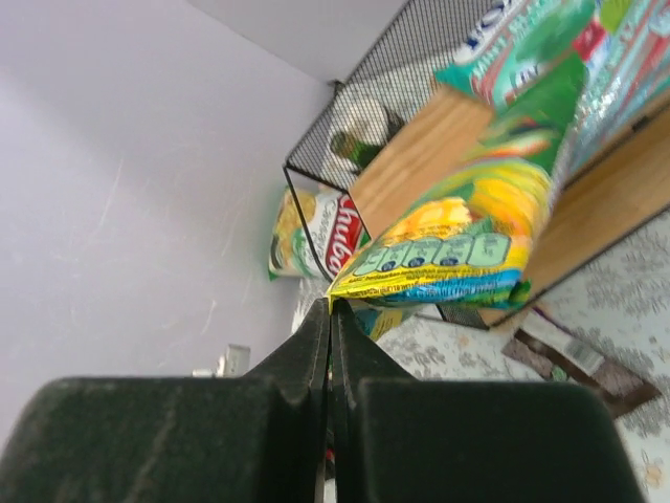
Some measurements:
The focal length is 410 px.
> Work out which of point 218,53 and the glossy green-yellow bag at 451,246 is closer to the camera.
The glossy green-yellow bag at 451,246 sits closer.
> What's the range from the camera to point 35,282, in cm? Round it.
I'd say 52 centimetres.
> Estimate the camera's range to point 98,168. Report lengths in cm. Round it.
Approximately 56 centimetres.
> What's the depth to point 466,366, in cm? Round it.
Depth: 49 centimetres.
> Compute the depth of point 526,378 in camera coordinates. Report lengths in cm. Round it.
Estimated at 43 centimetres.
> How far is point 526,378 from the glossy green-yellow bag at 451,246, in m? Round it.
They're about 0.36 metres apart.
